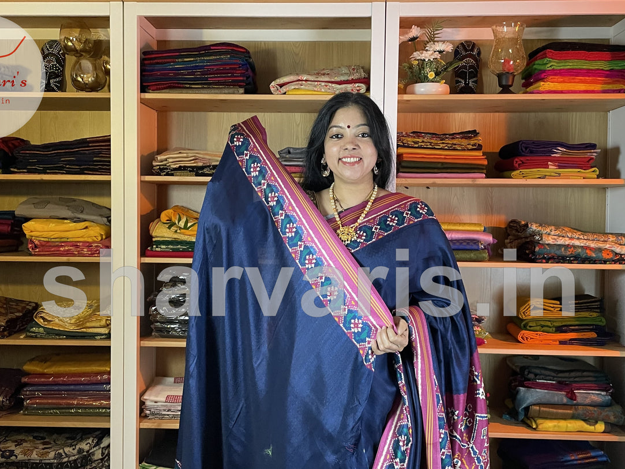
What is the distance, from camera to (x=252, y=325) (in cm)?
153

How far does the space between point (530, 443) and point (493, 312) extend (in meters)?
0.60

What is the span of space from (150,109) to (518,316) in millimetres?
1897

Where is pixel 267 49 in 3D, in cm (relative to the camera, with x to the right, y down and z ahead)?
(-21, -87, 291)

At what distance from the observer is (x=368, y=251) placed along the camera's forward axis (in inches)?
62.1

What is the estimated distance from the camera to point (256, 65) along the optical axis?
9.53 ft

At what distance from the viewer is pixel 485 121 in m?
2.88

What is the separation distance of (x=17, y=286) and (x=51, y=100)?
923 mm

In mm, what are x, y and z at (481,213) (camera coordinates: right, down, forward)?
(795, -101, 2904)

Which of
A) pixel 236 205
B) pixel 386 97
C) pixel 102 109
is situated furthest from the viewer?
pixel 102 109

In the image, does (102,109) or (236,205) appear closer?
(236,205)

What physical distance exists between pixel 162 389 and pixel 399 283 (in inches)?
59.2

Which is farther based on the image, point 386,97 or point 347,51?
point 347,51

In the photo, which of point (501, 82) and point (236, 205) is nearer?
point (236, 205)

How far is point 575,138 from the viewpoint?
2853mm

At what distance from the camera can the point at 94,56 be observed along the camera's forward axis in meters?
2.66

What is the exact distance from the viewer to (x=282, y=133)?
2914 mm

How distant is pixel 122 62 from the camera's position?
2488 millimetres

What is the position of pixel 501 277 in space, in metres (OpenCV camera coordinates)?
(0.90, 0.21, 2.93)

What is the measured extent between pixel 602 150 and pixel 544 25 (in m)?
0.63

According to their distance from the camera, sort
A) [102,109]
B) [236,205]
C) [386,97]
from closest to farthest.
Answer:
1. [236,205]
2. [386,97]
3. [102,109]

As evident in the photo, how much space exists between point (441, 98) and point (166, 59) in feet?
3.74

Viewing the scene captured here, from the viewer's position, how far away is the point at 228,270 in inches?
60.4
